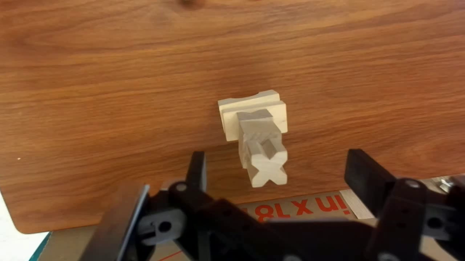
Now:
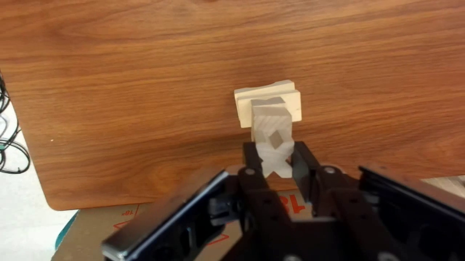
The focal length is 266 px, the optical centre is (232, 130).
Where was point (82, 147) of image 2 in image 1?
[54, 165]
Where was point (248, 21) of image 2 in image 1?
[231, 31]
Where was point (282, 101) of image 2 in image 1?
[269, 115]
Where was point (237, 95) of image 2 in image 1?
[221, 107]
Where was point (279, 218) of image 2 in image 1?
on the gripper
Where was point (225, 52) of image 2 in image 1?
[207, 62]
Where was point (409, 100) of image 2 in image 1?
[388, 108]
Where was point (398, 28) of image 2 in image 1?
[376, 38]
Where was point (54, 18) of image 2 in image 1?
[19, 26]
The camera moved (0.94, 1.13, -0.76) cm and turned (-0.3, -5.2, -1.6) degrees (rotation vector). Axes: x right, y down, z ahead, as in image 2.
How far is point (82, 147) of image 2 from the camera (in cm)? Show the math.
Same point in image 1: (54, 165)
Lens distortion: small
With the camera's turn undone = (54, 165) rotated by (0.3, 5.2, 1.6) degrees = (86, 157)
Shift in y = 157 - 147 = 10 px
Pixels from centre = 157 - 130 = 27 px
Depth = (focal length × move down - pixels from centre × move ahead) / shift = (266 × 1.13 - 27 × (-0.76)) / 10 = (300.58 - (-20.52)) / 10 = 321.1 / 10 = 32.1 cm
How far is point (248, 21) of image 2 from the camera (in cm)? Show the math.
Same point in image 1: (231, 31)
Lens distortion: small
With the camera's turn undone = (231, 31) rotated by (0.3, 5.2, 1.6) degrees = (258, 29)
Shift in x = 258 - 248 = 10 px
Pixels from centre = 258 - 232 = 26 px
Depth = (focal length × move right - pixels from centre × move ahead) / shift = (266 × 0.94 - 26 × (-0.76)) / 10 = (250.04 - (-19.76)) / 10 = 269.8 / 10 = 27.0 cm
